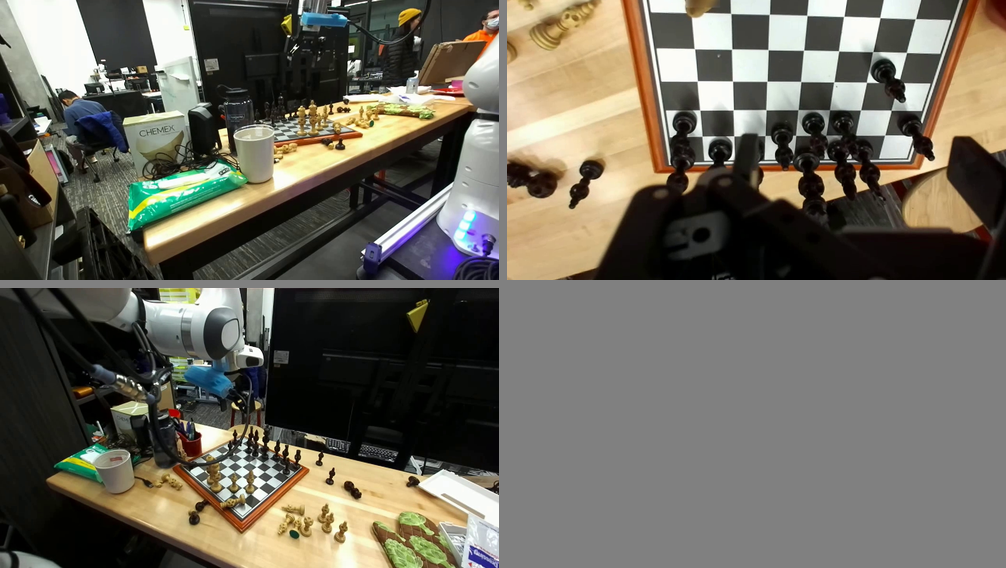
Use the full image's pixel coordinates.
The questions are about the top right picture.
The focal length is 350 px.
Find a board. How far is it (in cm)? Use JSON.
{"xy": [749, 66], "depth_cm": 39.1}
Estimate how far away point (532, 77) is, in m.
0.389
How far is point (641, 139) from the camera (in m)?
0.448
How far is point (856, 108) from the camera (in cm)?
43.4
